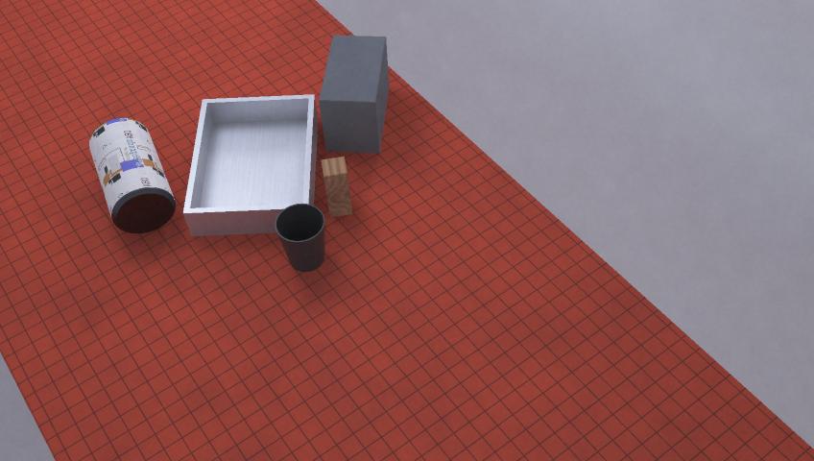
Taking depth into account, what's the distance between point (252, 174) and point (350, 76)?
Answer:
15.4 centimetres
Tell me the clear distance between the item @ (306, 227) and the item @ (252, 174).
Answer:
1.2 centimetres
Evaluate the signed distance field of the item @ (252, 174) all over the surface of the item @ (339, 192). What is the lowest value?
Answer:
1.5 centimetres
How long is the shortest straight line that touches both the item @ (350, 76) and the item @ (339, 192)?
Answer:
6.8 centimetres
